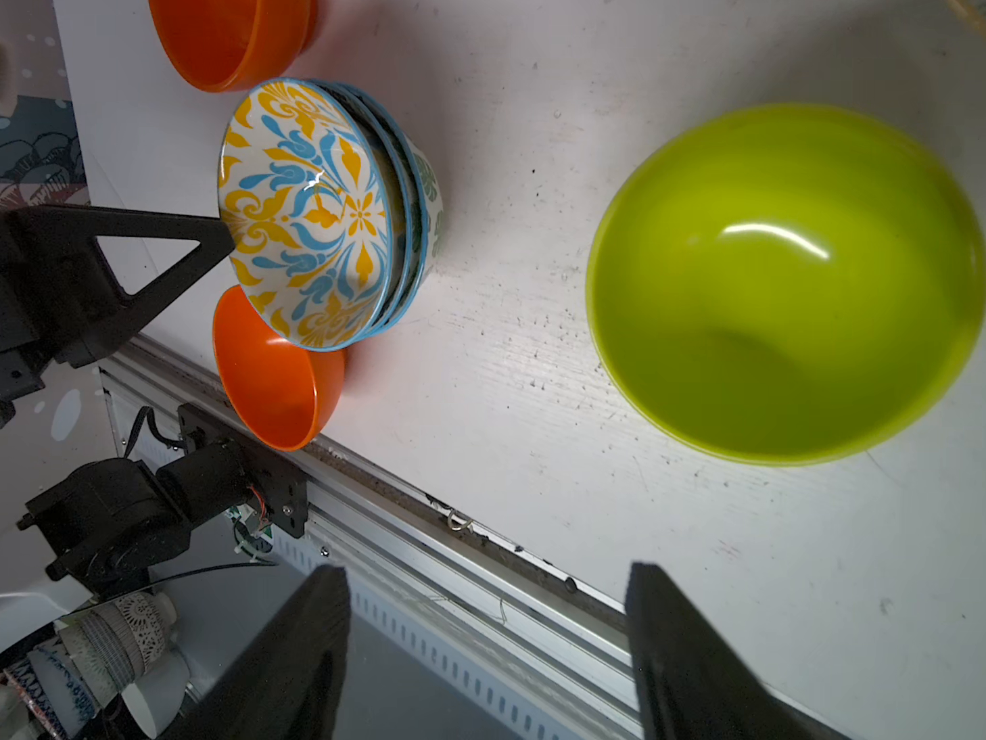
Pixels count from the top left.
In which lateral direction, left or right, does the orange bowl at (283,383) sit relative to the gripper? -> Left.
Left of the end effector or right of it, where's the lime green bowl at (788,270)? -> Right.
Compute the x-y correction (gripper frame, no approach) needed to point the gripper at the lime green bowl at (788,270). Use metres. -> Right 0.119 metres; up 0.027 metres.
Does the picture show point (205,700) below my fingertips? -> Yes.
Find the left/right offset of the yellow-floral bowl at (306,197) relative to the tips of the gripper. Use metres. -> Left 0.103 metres.
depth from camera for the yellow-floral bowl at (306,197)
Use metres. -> Around 0.256 metres.
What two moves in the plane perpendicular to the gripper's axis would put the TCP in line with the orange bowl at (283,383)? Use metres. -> Left 0.155 metres; down 0.100 metres.
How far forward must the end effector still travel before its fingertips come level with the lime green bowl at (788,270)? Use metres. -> Around 0.110 metres.
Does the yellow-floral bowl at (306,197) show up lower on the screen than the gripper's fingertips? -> No.
